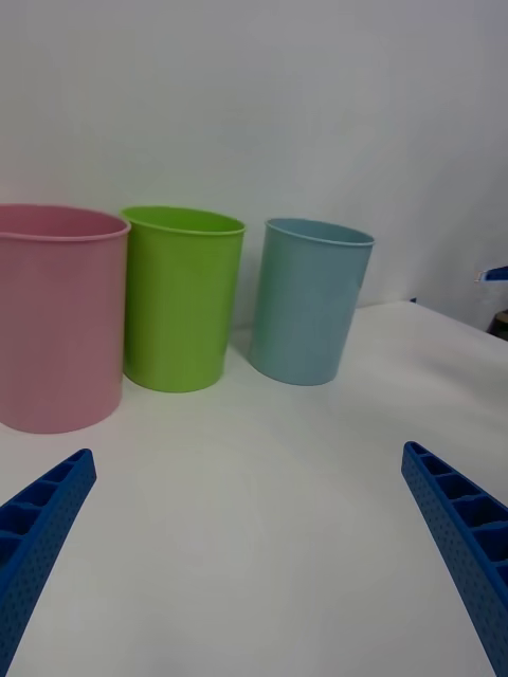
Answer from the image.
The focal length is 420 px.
Estimate the actual length of the light blue bin @ (308, 300).
A) 25.4 cm B) 47.1 cm C) 87.2 cm D) 161.5 cm
Answer: A) 25.4 cm
Judging from the image, how far is the lime green bin @ (180, 296) from the pink bin @ (53, 317)?
A) 25.9 cm B) 14.1 cm C) 47.5 cm
Answer: B) 14.1 cm
How broad is the light blue bin @ (308, 300)?
A) 20.0 cm B) 13.9 cm
Answer: B) 13.9 cm
